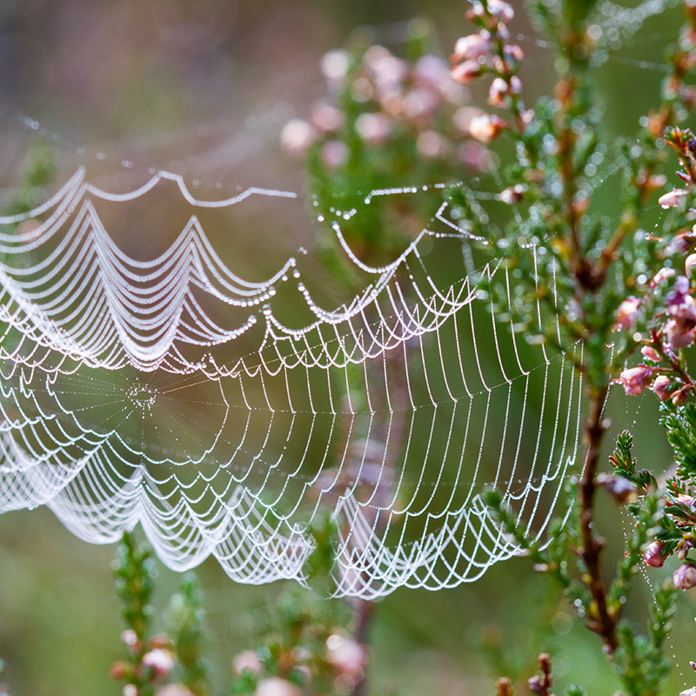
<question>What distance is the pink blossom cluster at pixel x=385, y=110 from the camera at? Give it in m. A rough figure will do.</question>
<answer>Roughly 0.32 meters.</answer>
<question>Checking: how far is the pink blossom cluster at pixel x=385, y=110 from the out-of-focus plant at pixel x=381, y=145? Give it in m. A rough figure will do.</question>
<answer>Close to 0.01 meters.</answer>
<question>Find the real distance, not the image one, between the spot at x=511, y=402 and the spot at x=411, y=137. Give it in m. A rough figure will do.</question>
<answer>It comes to 0.17 meters.</answer>
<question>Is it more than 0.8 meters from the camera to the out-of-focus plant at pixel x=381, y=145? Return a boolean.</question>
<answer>False</answer>
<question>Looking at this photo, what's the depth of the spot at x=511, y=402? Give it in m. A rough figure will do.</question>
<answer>0.44 meters.</answer>
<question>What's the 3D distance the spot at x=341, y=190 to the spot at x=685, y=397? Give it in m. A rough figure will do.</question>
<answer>My estimate is 0.14 meters.</answer>
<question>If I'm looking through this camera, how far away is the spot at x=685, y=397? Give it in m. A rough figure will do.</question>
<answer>The spot at x=685, y=397 sits about 0.19 meters away.</answer>
